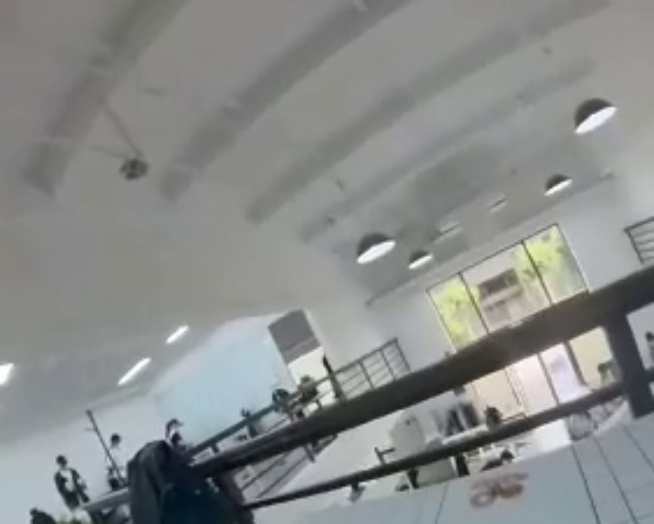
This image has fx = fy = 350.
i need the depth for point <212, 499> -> That's 1091 mm.
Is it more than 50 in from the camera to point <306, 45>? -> yes
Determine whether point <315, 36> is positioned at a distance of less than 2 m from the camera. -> no
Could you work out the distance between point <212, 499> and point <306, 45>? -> The distance is about 3426 mm.
